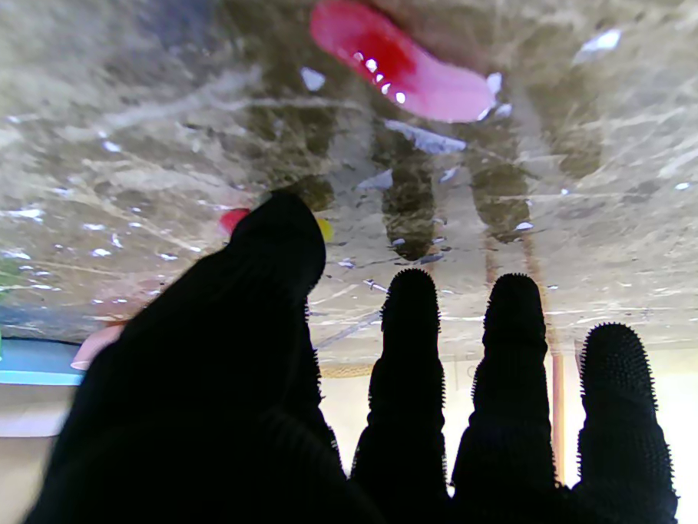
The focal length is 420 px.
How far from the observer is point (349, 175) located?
0.102 metres

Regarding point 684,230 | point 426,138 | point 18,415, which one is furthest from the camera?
point 18,415

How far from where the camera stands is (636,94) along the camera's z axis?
0.074 metres

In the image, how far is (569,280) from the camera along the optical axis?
179mm

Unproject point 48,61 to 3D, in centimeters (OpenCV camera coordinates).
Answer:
(-4.9, -3.3, 7.2)

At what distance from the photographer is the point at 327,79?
0.074 metres

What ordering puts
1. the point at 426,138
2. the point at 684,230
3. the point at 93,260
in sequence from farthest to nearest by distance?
the point at 93,260
the point at 684,230
the point at 426,138

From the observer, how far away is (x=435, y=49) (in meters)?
0.067

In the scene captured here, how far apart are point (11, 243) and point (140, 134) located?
0.094 meters

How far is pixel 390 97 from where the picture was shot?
0.075 meters

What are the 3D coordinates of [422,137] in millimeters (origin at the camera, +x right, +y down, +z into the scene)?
(16, -26, 88)

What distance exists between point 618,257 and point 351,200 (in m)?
0.109

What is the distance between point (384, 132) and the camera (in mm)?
87

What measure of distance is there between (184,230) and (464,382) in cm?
46.9

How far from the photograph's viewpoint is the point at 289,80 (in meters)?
0.074

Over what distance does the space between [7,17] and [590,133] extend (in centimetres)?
10.3

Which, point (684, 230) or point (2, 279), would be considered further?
point (2, 279)

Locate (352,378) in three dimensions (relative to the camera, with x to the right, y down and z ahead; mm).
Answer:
(6, 161, 582)

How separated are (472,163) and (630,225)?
6.7 cm

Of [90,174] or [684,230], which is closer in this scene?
[90,174]

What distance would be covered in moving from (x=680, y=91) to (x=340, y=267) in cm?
11.8

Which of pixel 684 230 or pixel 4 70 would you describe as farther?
pixel 684 230

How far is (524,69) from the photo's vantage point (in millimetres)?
70
